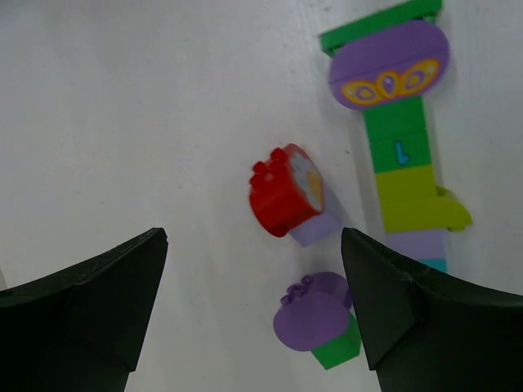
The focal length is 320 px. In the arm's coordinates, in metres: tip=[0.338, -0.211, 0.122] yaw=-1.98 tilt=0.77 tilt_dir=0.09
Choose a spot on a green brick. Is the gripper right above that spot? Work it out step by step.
Green brick: pixel (337, 347)
Going straight down, the gripper lands at: (286, 211)
Offset right in the image ≈ 0.029 m
Offset up in the image ≈ -0.105 m
Image right, in the arm's axes = (cos(yaw), sin(yaw)) = (cos(-1.98), sin(-1.98)) = (-0.398, -0.917)
Image up, in the arm's axes = (-sin(yaw), cos(yaw)) = (0.917, -0.398)
Move = offset right · image right + offset up · image up = 0.029 · (-0.398, -0.917) + (-0.105) · (0.917, -0.398) = (-0.108, 0.015) m
New position = tip + move = (0.338, -0.211) + (-0.108, 0.015) = (0.230, -0.196) m
Length of the move = √((-0.108)² + 0.015²) = 0.109 m
Lined up (within 0.02 m)? 0.109 ≥ 0.02, so no
